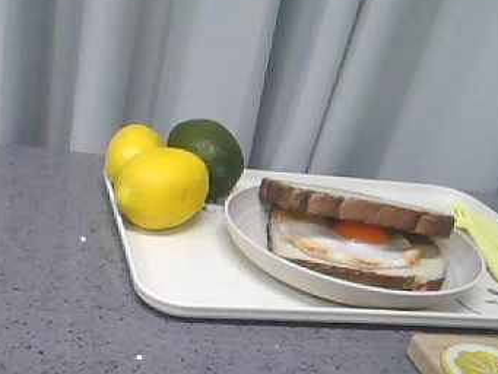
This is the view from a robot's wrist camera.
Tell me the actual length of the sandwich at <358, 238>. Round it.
5 inches

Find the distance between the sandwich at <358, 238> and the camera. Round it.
21 inches

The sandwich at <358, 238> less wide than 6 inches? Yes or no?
Yes

